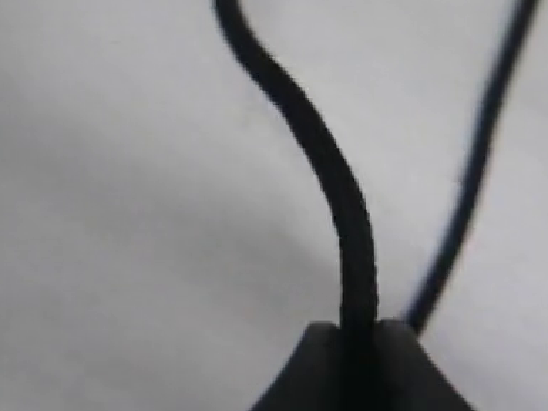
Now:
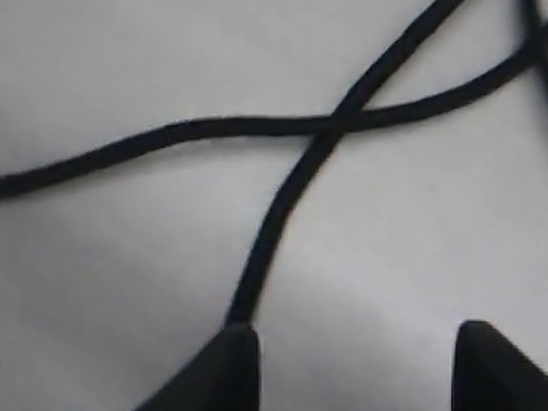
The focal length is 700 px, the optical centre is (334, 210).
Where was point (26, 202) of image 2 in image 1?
out of view
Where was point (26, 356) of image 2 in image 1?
out of view
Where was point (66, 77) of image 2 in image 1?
out of view
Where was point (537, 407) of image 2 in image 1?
on the gripper
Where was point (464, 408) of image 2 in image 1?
on the gripper
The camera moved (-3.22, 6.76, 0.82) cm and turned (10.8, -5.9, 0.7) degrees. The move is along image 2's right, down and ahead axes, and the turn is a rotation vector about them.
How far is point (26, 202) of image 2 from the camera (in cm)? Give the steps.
In image 1: out of view, so can't triangulate
Estimated depth ≈ 21.4 cm
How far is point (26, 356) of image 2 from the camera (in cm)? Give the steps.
In image 1: out of view, so can't triangulate
Estimated depth ≈ 20.6 cm
